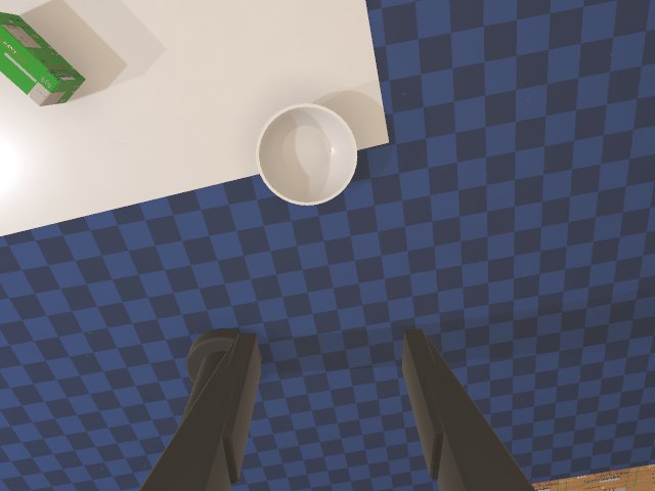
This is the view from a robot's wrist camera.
Input: Based on this photo, what's the distance between the box located at 35,63 and the spot at 0,310? In mm, please. Return JSON.
Output: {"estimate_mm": 300}
Input: Has the box located at 35,63 got more than 800 millimetres of space between it and the camera? Return JSON.
Output: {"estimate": false}
Input: How much distance separates the camera from the bowl located at 306,153? In mm, please. Return JSON.
Output: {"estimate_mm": 411}
Input: depth from camera for the spot at 0,310
In mm, please. Return JSON.
Output: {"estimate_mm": 473}
Input: Ranking the spot at 93,84 and the spot at 425,303 by distance from the camera, which comes out farther? Return JSON.
Output: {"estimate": "spot at 425,303"}
Input: Next: depth of the spot at 243,473 minus depth of the spot at 636,197. In mm, please. Return JSON.
Output: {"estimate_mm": 149}
